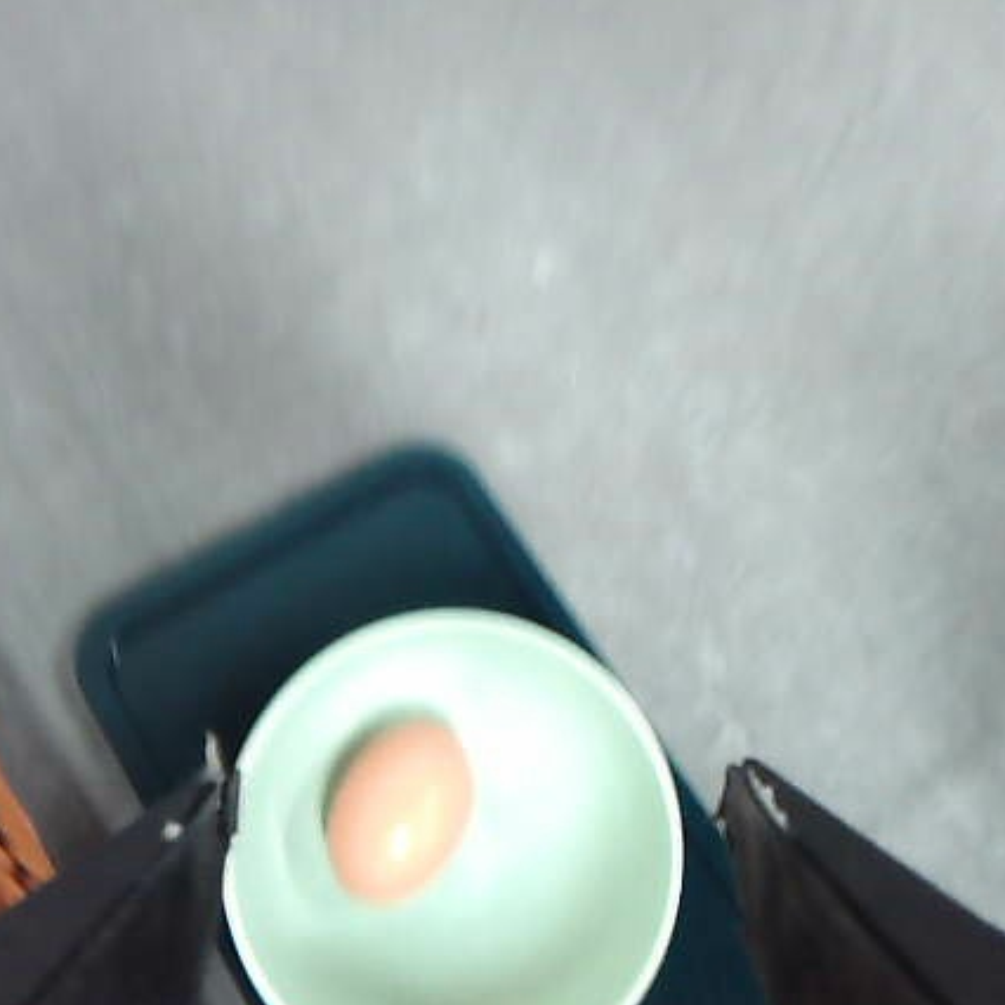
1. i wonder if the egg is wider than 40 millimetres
Yes.
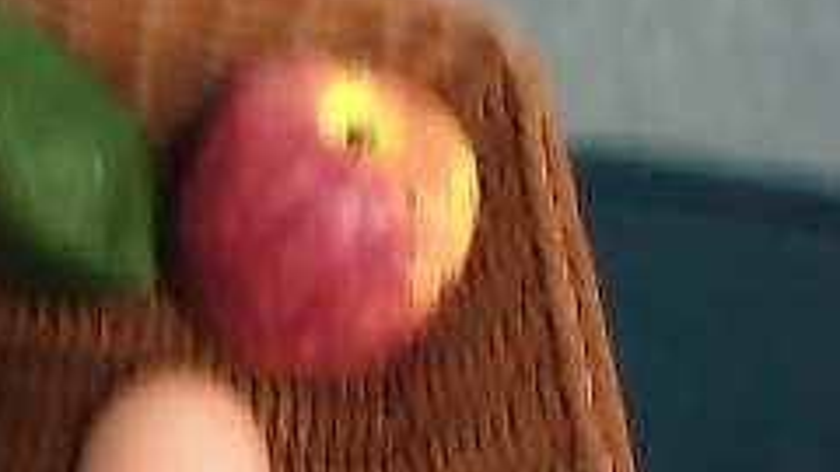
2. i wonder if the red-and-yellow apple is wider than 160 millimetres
No.
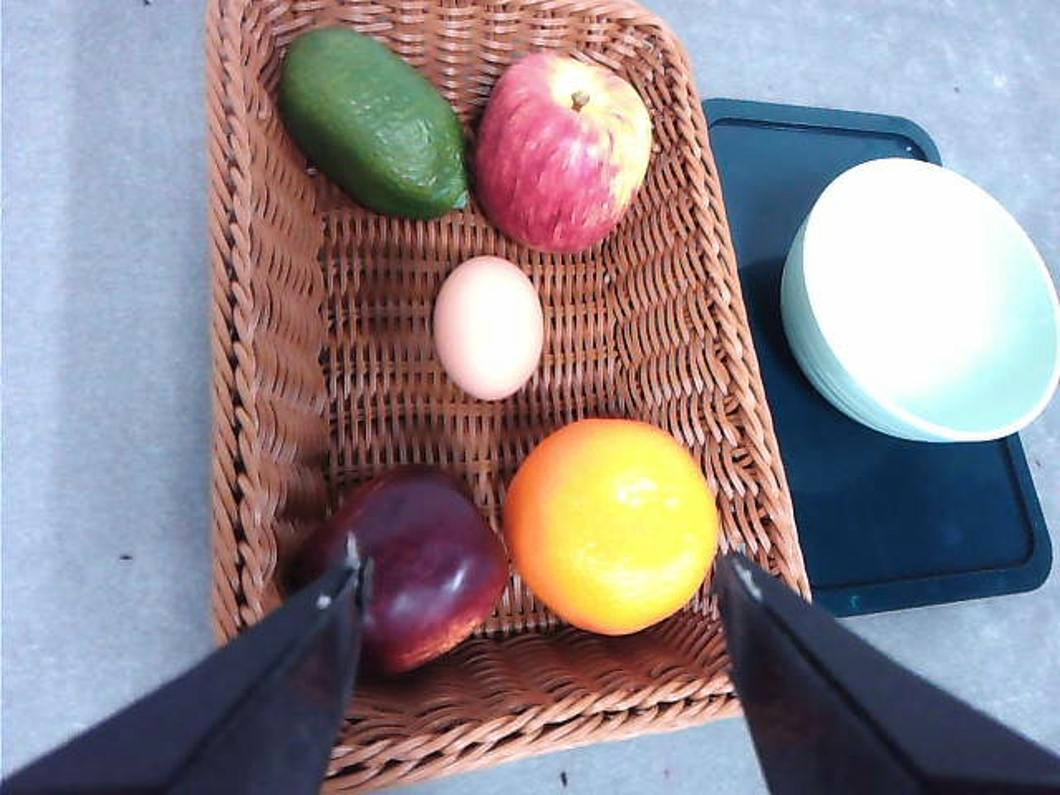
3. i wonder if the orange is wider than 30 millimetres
Yes.
